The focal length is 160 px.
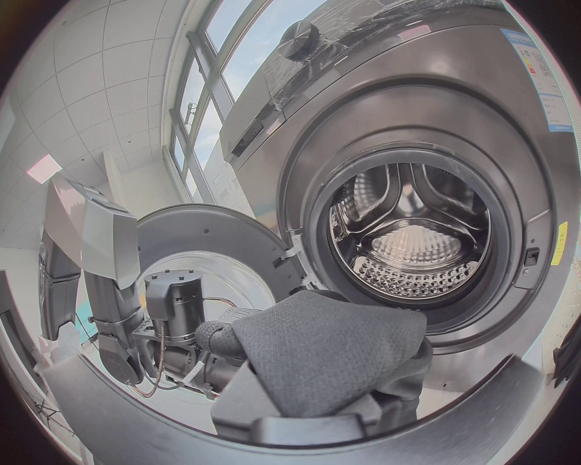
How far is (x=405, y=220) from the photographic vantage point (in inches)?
15.85

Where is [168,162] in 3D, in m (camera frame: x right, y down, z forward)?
(-2.887, -1.635, 2.902)

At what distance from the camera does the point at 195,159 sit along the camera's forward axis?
2162mm

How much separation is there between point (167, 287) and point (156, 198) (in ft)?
13.62

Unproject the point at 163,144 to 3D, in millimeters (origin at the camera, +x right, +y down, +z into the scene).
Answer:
(-2940, -2017, 2688)

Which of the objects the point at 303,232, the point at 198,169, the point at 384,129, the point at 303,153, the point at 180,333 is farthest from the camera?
the point at 198,169

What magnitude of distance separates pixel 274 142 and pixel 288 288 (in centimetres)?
27.0

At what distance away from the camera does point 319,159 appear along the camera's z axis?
0.683 feet

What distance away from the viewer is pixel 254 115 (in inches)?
8.58

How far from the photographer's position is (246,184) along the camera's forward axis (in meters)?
0.34

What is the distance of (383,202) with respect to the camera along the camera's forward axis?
42.5 cm

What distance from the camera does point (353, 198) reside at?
1.635ft

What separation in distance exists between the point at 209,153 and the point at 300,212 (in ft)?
6.85

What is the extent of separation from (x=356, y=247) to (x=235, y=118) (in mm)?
535

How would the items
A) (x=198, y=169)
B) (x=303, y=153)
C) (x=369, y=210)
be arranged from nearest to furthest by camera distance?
(x=303, y=153) < (x=369, y=210) < (x=198, y=169)

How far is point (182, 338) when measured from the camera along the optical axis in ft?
0.34

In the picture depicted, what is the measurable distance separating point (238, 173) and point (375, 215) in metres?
0.42

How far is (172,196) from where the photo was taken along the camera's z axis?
3122mm

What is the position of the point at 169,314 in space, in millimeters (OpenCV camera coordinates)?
(-99, 67, 99)

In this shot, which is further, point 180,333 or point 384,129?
point 384,129

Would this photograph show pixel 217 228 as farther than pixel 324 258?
No

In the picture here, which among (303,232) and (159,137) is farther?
(159,137)

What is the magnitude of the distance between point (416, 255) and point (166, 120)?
12.499 ft
